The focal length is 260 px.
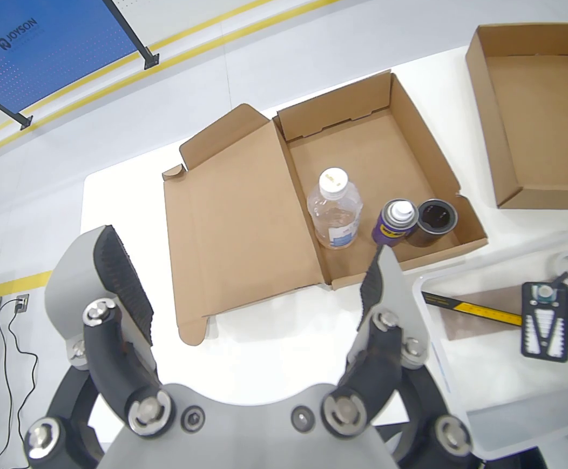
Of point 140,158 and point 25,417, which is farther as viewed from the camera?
point 25,417

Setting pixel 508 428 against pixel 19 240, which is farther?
pixel 19 240

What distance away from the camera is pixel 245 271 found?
1.377 feet

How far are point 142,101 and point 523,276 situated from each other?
233.0cm

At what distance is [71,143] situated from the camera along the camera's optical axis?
188.5 centimetres

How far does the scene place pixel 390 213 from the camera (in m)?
0.340

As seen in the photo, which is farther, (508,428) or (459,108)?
(459,108)

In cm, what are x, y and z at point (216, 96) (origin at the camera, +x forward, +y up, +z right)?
(171.8, 94.2, -45.9)

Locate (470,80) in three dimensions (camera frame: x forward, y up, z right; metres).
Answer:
(0.495, 0.288, 0.349)

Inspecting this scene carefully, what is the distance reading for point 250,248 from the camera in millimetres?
426

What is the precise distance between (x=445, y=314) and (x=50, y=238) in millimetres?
2225

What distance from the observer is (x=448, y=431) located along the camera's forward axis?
0.070 metres

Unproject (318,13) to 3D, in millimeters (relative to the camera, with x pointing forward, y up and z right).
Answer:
(1788, 1549, 250)

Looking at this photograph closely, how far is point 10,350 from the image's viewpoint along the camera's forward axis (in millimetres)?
1361

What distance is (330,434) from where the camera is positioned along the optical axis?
5.8cm

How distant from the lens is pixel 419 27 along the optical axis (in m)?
1.576

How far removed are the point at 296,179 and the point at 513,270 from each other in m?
0.354

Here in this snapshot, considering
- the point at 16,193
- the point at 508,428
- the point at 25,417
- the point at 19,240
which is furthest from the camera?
the point at 16,193

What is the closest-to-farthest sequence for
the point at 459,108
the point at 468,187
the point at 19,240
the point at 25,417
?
the point at 468,187, the point at 459,108, the point at 25,417, the point at 19,240

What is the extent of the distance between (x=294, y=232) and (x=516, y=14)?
7.107ft

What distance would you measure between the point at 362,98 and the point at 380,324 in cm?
49.0

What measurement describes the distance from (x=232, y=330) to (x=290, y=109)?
40.4 centimetres

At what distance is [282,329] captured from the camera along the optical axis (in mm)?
423
